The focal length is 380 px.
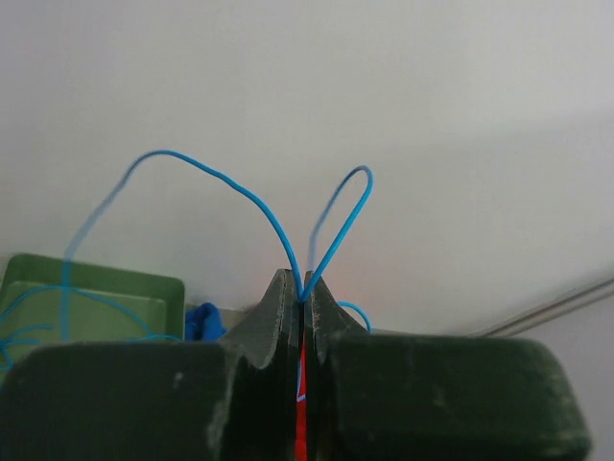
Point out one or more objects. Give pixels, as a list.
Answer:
- blue cable (240, 191)

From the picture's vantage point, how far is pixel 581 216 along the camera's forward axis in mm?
499

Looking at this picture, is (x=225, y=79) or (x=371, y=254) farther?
(x=371, y=254)

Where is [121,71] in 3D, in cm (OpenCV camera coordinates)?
(-12.3, -10.6, 24.7)

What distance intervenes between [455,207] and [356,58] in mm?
237

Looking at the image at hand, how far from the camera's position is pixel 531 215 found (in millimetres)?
476

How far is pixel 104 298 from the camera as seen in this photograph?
456 millimetres

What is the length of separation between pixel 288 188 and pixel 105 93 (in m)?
0.171

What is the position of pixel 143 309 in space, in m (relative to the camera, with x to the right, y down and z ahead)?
(-0.210, 0.098, 0.478)

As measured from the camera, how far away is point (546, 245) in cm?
55.0

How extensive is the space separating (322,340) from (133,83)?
0.249 metres

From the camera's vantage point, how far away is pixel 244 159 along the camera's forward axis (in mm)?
326

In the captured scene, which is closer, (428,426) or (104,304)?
(428,426)

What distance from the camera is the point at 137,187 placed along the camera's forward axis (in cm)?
33.3

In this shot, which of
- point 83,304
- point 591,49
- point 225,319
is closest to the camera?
point 591,49

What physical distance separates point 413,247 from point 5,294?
1.547ft

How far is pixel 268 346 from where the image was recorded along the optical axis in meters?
0.074

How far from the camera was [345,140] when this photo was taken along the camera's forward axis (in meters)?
0.327
